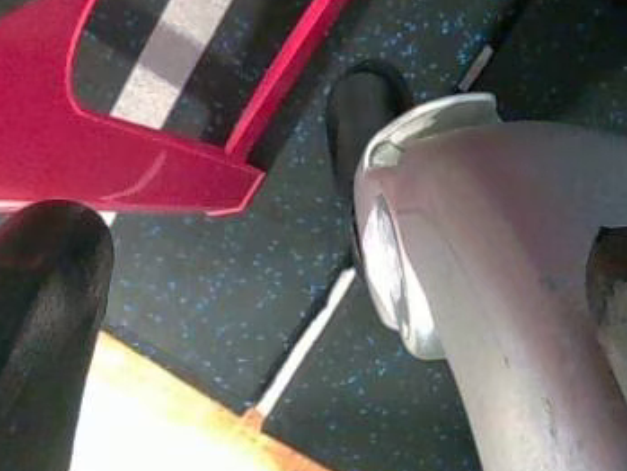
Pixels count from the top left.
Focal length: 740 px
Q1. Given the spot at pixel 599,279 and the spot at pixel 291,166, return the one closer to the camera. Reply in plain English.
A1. Looks like the spot at pixel 599,279.

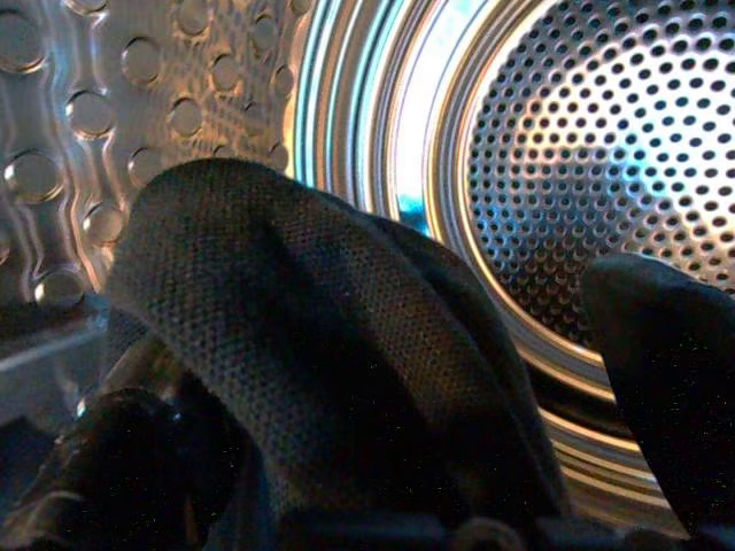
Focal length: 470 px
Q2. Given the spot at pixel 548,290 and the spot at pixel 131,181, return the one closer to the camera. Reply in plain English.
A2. Looks like the spot at pixel 131,181.

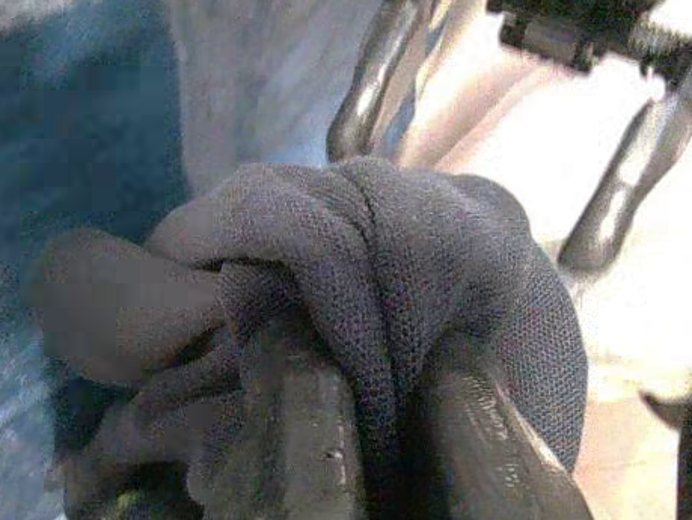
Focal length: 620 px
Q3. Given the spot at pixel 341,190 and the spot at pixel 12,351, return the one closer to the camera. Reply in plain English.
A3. Looks like the spot at pixel 341,190.

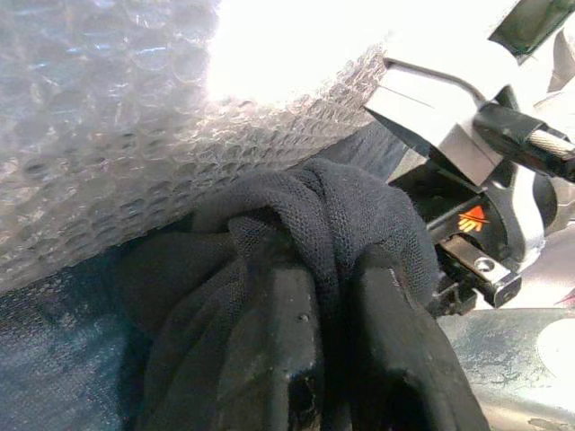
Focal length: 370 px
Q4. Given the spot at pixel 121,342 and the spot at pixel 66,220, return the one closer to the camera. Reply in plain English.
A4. Looks like the spot at pixel 66,220.

